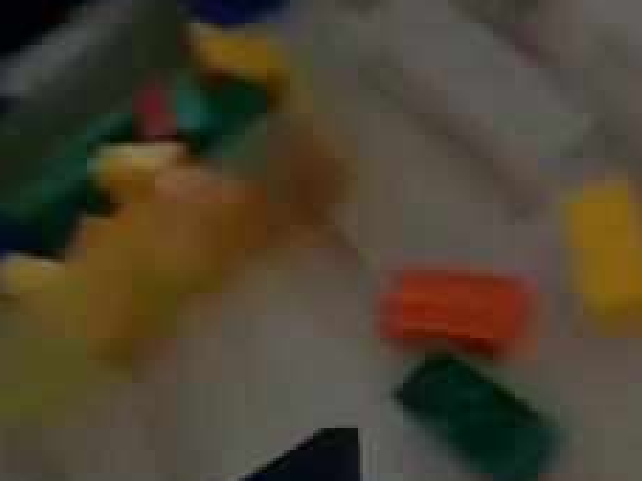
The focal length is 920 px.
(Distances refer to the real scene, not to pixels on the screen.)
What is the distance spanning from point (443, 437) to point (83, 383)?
0.244 m

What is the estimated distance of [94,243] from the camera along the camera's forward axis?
1.547 ft

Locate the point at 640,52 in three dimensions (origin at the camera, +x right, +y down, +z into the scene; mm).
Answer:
(162, -96, 453)

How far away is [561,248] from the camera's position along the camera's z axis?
40.1 cm

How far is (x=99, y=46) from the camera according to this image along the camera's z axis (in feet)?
2.019

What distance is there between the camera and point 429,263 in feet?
1.436

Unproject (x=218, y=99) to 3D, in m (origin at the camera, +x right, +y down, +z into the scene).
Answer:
(-0.056, -0.080, 0.550)

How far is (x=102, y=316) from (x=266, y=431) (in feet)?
0.404

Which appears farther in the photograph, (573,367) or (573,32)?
(573,32)

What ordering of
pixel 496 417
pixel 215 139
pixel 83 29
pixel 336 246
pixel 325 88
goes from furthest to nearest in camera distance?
pixel 83 29
pixel 325 88
pixel 215 139
pixel 336 246
pixel 496 417

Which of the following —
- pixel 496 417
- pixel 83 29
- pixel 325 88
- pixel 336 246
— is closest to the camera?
pixel 496 417

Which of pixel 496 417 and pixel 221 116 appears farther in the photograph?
pixel 221 116

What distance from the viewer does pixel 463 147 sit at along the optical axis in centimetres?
47.6

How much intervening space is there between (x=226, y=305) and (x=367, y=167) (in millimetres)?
106

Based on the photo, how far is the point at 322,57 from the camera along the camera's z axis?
0.596 meters

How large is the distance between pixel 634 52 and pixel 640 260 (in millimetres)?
151

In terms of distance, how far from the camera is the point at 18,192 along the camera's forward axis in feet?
2.081

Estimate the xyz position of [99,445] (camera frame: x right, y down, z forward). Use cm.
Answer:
(-11.0, 10.5, 47.8)

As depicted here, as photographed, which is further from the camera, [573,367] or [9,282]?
[9,282]

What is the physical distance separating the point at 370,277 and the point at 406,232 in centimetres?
3.0

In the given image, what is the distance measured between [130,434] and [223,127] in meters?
0.176

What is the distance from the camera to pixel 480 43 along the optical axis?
0.523 m

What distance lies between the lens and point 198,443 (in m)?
0.442
